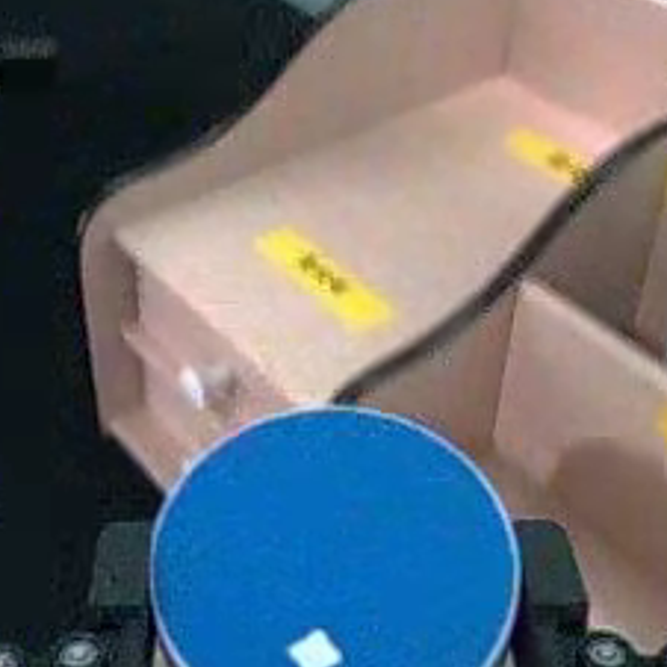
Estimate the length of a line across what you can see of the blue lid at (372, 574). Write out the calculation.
Actual size ~ 4.6 cm
Opposite edges: (154, 574), (517, 574)
Size in pixels = 517 - 154 = 363 px
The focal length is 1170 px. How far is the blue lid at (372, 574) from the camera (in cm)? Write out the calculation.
Distance from the camera = focal length * actual size / size in pixels = 1170 * 4.6 / 363 = 14.8 cm
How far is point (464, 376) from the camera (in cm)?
30.5
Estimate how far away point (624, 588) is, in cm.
29.8
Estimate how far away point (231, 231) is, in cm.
35.4
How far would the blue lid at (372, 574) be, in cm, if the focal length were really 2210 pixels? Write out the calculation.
Distance from the camera = focal length * actual size / size in pixels = 2210 * 4.6 / 363 = 28.0 cm
